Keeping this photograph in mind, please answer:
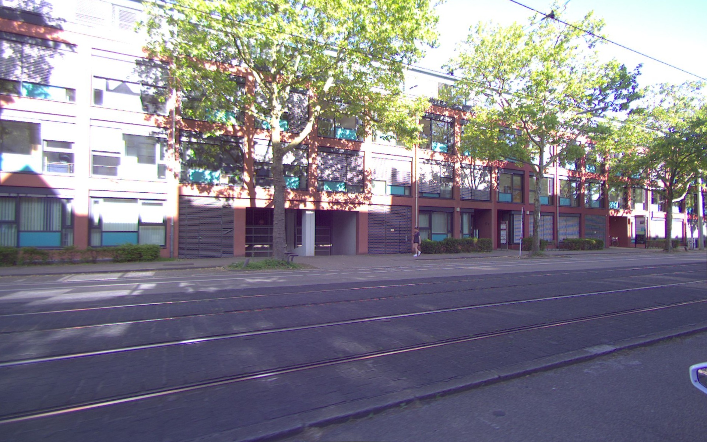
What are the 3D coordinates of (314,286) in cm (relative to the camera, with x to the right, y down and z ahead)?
(-101, 147, 881)

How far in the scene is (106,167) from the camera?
69.1 feet

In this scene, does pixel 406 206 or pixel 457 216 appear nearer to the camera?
pixel 406 206

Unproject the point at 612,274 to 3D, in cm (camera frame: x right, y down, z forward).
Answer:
(817, 155, 1153)

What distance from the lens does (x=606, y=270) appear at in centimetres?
1245

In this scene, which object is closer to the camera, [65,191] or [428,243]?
[65,191]

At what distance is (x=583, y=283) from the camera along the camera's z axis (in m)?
9.14

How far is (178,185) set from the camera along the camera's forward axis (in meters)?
18.5

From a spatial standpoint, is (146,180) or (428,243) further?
(428,243)

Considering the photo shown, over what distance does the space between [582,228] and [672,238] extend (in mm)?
12641

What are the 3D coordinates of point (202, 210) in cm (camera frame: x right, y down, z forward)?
(-813, -65, 1915)

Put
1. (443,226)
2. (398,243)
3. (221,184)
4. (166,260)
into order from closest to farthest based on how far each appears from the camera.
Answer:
(166,260) → (221,184) → (398,243) → (443,226)

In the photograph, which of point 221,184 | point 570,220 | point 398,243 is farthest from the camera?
point 570,220

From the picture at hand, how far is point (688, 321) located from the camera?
564cm

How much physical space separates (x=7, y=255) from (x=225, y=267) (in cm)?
872

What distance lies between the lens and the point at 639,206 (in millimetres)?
38810

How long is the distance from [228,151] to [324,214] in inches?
332

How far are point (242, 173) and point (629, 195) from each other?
39.1 m

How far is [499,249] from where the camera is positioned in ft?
84.1

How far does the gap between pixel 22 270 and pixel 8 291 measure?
16.5 feet

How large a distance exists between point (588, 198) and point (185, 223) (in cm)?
3473

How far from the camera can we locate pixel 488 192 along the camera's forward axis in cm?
2850

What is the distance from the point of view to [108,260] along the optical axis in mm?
15868
